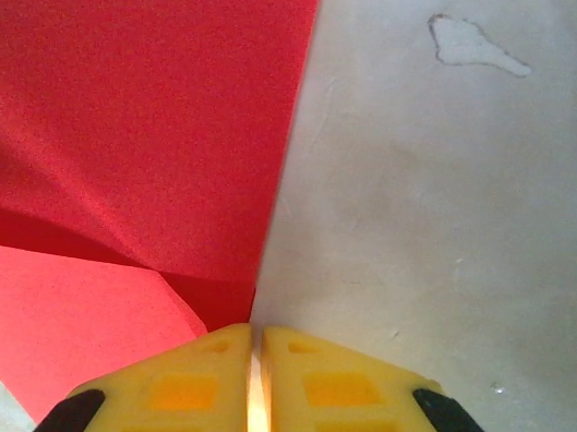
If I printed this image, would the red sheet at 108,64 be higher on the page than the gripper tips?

yes

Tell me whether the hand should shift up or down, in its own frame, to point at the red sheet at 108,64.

up

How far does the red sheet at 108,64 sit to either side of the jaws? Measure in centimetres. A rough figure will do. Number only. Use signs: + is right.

-3

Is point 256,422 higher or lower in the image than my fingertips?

lower

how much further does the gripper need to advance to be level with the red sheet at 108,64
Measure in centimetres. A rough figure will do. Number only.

2

